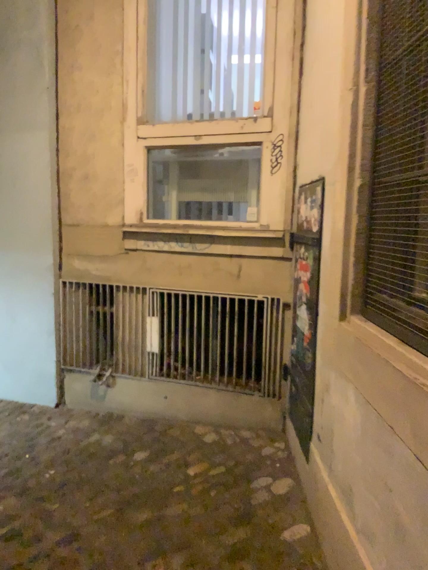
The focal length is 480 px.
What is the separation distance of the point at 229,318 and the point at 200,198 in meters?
0.76

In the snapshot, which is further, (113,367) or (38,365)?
(38,365)

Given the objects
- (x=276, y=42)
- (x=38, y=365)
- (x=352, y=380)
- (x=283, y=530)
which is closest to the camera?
(x=352, y=380)

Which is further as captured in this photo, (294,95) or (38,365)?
(38,365)

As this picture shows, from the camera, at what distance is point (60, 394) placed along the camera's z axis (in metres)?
3.34

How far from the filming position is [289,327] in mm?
2660

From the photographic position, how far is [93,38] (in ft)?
9.65

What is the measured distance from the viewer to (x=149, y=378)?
309cm

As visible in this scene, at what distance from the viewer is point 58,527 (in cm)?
201

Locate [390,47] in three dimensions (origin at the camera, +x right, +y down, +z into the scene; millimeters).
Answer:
(535, -702, 1439)

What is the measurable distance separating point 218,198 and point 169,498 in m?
1.68

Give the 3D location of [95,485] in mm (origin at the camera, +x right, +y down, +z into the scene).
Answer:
(-571, 1008, 2320)

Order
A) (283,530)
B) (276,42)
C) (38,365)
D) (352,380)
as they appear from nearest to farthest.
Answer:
(352,380) < (283,530) < (276,42) < (38,365)

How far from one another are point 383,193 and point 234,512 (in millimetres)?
1458

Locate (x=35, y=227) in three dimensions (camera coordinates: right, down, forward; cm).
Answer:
(-122, -35, 326)

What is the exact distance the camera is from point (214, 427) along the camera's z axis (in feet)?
9.34

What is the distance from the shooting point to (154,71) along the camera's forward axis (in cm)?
303

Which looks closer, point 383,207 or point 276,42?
point 383,207

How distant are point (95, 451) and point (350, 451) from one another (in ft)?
5.35

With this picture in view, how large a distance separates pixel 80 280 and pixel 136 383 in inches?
30.3

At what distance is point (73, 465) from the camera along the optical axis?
2514 mm

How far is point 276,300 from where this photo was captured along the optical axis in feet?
8.87

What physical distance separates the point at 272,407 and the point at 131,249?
1.29 meters
